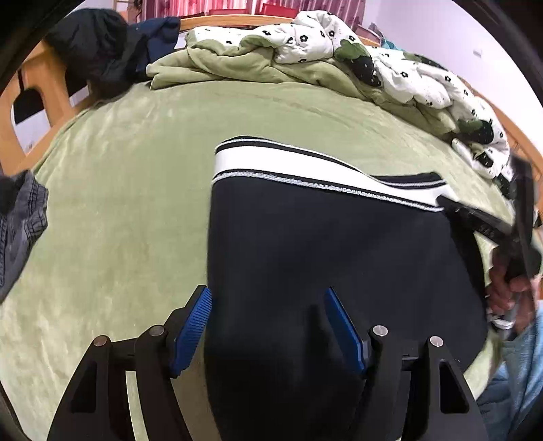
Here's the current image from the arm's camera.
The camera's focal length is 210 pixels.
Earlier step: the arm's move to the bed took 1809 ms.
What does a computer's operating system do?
It manages the computer's hardware and lets other programs run on it.
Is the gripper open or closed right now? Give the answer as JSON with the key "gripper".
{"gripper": "open"}
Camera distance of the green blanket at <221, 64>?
around 43.9 centimetres
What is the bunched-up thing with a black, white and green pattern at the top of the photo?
It looks like a crumpled patterned blanket or bed cover.
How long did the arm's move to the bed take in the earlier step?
1809 ms
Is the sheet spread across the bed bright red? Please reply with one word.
No
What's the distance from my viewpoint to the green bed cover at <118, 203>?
around 20.7 centimetres
